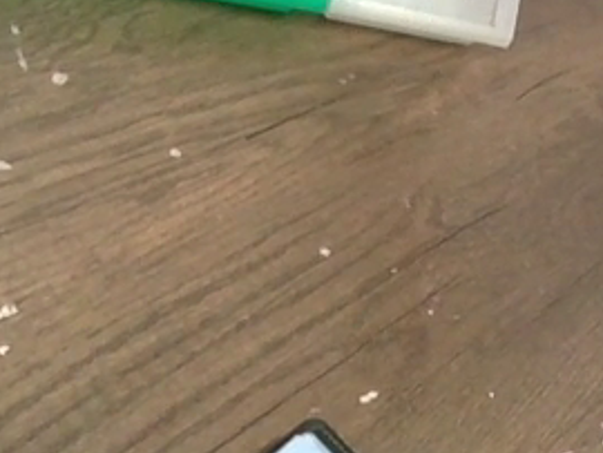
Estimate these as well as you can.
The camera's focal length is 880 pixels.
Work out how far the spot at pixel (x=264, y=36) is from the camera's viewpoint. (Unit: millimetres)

approx. 513 millimetres

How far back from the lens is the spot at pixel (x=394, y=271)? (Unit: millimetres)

approx. 428 millimetres

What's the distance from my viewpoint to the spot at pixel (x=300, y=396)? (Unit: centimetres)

approx. 36.9 centimetres

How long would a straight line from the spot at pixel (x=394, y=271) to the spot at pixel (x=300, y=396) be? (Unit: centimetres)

approx. 8.9 centimetres

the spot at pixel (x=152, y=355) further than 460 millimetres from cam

nope

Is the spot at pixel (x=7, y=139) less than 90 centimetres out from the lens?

yep

